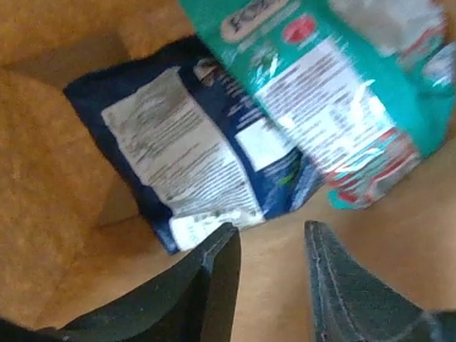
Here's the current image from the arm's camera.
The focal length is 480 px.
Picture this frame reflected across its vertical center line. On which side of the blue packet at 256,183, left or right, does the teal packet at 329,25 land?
Left
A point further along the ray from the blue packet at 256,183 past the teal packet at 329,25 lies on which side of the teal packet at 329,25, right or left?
Right
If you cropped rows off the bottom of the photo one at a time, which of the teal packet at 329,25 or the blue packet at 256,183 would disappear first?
The blue packet
